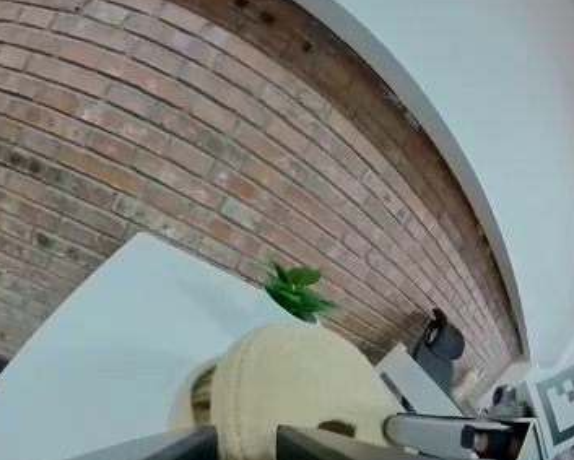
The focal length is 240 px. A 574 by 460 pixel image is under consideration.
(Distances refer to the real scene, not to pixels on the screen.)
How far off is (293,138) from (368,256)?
0.445m

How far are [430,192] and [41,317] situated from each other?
4.457ft

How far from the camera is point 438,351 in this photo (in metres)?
0.873

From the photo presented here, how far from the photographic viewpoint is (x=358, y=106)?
2.317 feet

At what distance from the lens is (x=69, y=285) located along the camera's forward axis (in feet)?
1.717

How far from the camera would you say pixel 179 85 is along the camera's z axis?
1.789ft

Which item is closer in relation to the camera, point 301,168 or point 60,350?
point 60,350

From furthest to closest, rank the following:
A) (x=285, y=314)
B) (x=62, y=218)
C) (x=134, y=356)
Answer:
(x=62, y=218), (x=285, y=314), (x=134, y=356)

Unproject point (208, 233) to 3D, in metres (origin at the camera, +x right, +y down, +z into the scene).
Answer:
(-0.206, 0.003, 0.642)

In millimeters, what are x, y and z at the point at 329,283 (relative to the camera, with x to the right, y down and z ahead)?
(144, 174, 812)

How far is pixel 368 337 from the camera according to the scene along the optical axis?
3.118ft

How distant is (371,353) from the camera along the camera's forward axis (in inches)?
39.00

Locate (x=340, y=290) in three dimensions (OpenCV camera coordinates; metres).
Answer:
(0.189, 0.201, 0.836)

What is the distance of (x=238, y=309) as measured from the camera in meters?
0.493

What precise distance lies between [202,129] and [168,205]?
0.206 metres

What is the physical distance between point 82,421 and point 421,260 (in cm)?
107.8

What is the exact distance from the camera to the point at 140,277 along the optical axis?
37.6 centimetres

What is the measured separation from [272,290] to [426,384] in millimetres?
646

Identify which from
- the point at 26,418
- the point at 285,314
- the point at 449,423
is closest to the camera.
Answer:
the point at 26,418

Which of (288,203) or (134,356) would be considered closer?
(134,356)

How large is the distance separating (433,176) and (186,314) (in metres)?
0.901

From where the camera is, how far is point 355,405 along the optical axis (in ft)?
0.467

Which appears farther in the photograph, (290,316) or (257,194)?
(257,194)
